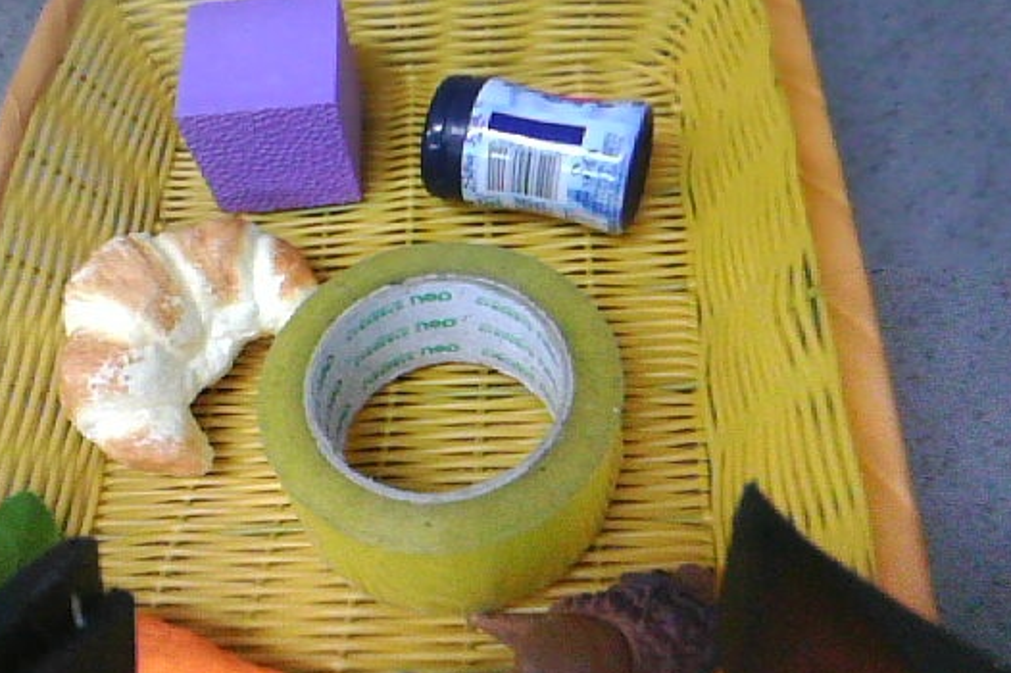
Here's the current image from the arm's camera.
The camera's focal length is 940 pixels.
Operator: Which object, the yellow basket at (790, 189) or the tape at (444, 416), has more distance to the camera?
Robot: The tape
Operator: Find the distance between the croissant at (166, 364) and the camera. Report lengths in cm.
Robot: Roughly 32.4 cm
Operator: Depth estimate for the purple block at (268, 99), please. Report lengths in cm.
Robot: Roughly 33.6 cm
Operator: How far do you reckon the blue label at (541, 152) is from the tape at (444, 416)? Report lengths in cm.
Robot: Roughly 9.9 cm
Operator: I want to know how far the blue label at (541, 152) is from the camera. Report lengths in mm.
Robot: Roughly 332 mm
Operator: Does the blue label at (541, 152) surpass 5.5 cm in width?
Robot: No
